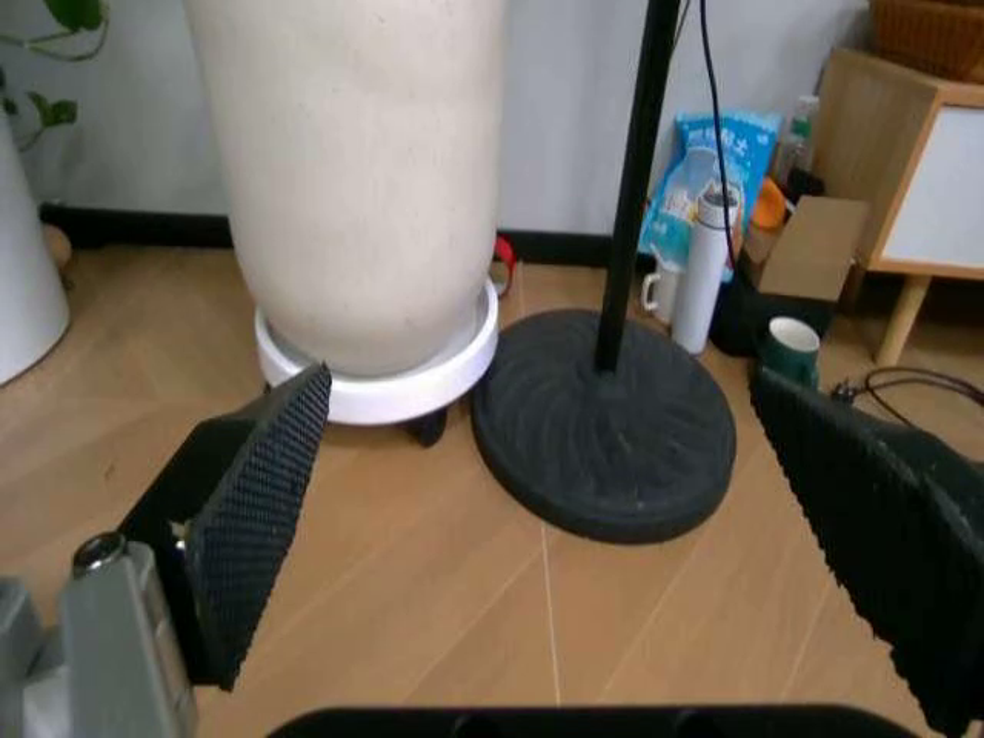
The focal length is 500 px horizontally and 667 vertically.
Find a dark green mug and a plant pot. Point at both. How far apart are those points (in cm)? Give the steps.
Dark green mug: at (791, 346), depth ≈ 83.6 cm
Plant pot: at (357, 111), depth ≈ 52.6 cm
Gap in the image plane ≈ 67.7 cm
Depth gap = 83.6 − 52.6 = 31.0 cm
Straight-line distance = √(gap in the image plane² + depth gap²) = √(67.7² + 31.0²) = 74.5 cm
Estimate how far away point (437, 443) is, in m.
0.78
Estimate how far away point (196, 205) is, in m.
1.13
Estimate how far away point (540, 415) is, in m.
0.75
